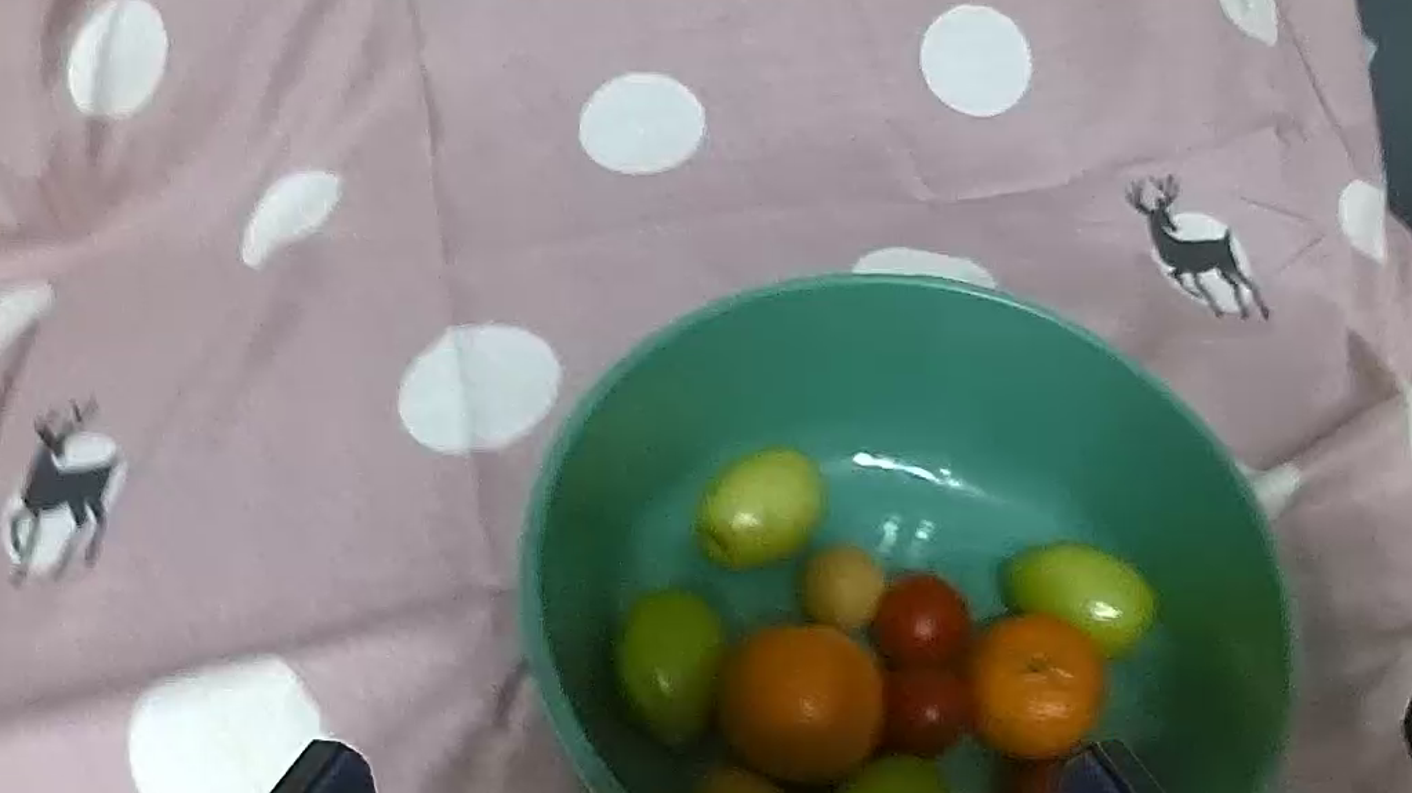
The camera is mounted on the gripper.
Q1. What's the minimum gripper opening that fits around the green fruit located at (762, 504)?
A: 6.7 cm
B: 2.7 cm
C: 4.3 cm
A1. C

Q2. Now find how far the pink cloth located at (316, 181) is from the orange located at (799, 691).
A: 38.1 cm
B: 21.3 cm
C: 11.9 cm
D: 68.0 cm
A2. A

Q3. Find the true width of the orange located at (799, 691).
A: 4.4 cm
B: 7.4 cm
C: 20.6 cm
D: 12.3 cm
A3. A

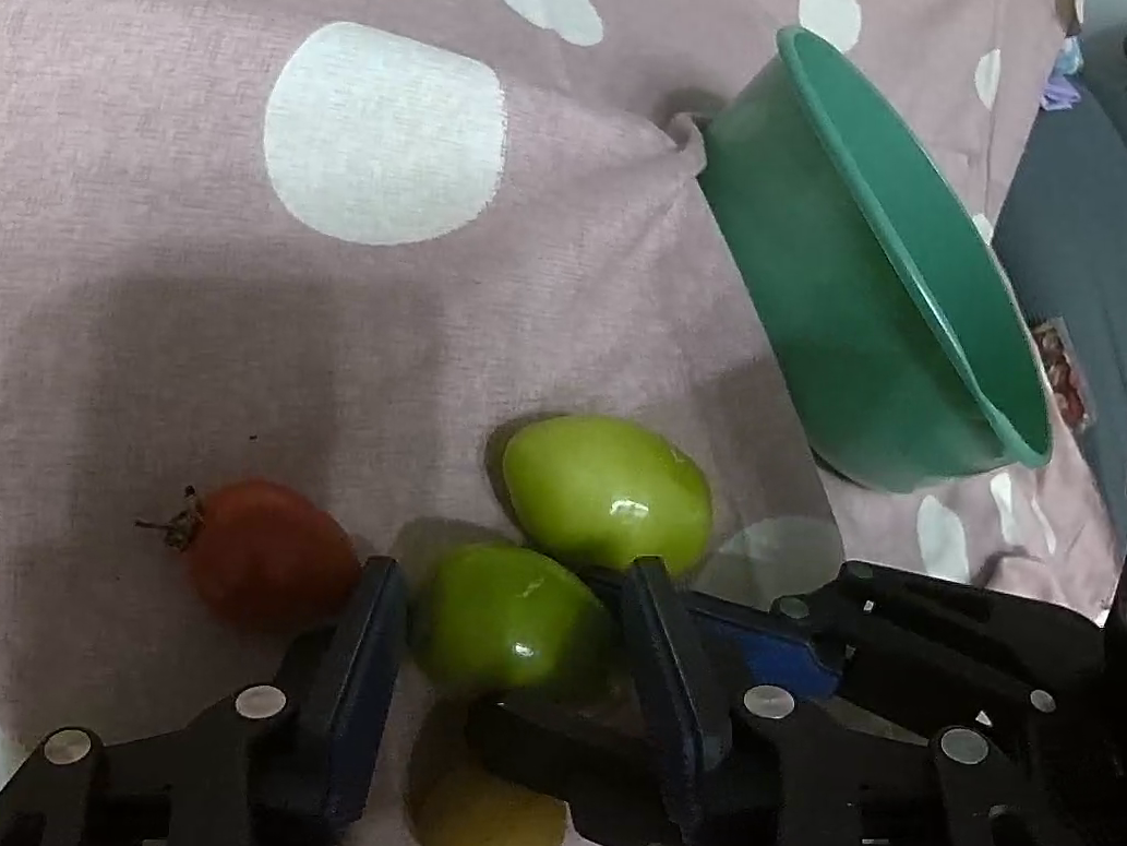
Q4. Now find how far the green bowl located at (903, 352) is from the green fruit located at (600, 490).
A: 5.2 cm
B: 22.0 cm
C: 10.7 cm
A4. C

